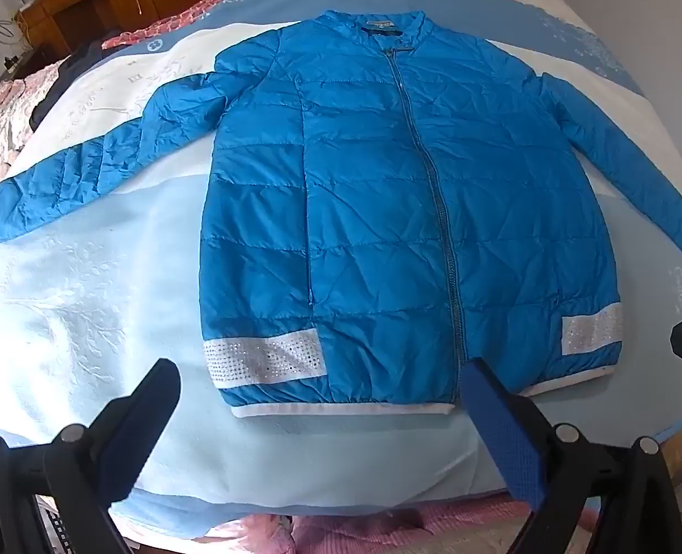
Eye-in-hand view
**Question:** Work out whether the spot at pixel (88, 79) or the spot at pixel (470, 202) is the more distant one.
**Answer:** spot at pixel (88, 79)

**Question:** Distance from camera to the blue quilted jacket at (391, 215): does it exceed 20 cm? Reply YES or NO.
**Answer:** YES.

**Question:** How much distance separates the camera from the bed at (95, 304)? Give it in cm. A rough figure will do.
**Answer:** 29

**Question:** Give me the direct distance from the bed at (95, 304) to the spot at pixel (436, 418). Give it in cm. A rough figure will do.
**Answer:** 35

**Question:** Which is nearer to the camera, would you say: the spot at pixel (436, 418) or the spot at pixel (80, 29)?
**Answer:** spot at pixel (436, 418)

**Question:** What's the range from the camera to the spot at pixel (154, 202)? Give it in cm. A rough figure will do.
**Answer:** 34

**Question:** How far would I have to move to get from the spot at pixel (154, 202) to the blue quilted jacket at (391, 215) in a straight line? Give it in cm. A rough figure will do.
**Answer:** 25

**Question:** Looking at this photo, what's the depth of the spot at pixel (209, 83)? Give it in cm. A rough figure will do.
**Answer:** 35

